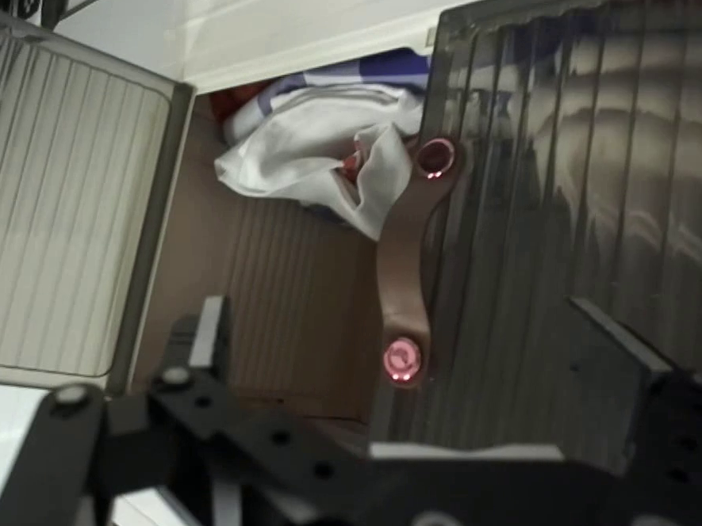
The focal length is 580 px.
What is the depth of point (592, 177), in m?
0.19
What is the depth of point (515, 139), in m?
0.21
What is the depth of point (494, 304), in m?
0.21
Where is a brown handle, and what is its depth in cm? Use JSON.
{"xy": [438, 158], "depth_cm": 22.4}
